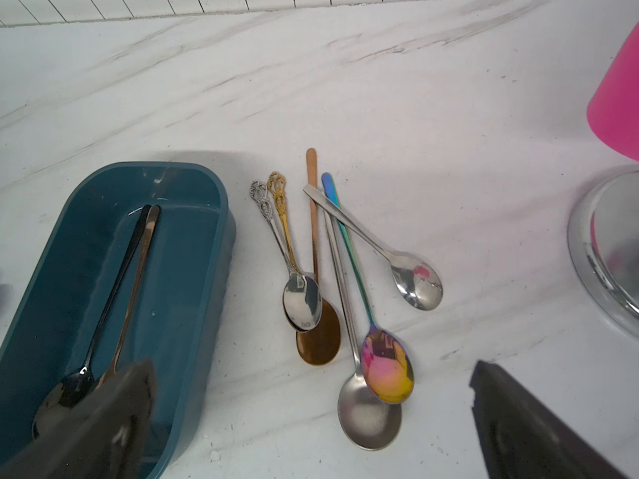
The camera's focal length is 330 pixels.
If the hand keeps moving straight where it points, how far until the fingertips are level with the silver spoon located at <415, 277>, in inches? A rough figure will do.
About 7 inches along the axis.
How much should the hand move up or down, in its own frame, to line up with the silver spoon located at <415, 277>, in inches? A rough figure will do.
It's 4 inches down in the gripper's frame.
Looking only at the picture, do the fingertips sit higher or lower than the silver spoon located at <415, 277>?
The fingertips are lower in the picture.
